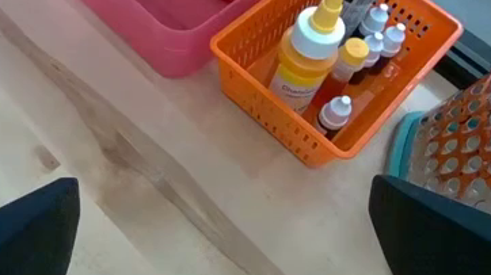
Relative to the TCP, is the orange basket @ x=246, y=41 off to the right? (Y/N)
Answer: Y
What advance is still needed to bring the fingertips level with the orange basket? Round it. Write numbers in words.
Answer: Twenty-two centimetres
